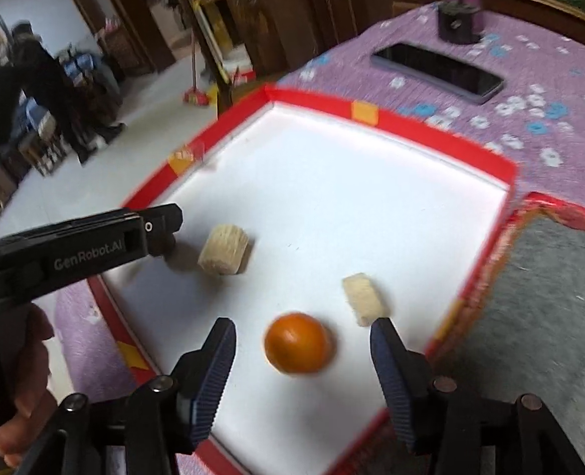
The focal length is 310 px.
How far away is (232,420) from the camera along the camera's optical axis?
152 mm

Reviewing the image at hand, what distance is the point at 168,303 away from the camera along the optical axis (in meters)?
0.21

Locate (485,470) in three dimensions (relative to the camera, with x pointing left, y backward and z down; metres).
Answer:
(-0.096, -0.097, 0.115)

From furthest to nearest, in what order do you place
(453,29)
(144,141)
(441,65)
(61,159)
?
(61,159) → (144,141) → (453,29) → (441,65)

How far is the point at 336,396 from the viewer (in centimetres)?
14.7

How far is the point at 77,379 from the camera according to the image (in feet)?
0.64

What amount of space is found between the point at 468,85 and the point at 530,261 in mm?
213

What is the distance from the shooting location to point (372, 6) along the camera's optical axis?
3.506 feet

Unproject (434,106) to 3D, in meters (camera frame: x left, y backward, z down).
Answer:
(-0.140, -0.264, -0.132)

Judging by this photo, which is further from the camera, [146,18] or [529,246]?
[146,18]

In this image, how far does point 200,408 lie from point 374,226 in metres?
0.16

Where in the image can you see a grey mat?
(556,395)

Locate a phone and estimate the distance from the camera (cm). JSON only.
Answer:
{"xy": [438, 71], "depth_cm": 28.6}

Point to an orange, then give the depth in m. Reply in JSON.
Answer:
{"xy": [299, 343], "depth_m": 0.144}

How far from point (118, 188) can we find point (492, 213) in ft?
6.82

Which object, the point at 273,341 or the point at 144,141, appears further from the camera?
the point at 144,141

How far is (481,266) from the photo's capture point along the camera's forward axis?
0.498ft

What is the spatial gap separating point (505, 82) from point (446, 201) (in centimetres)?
21.8

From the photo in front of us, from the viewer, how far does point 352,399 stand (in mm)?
144

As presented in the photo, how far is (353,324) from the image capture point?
167 mm
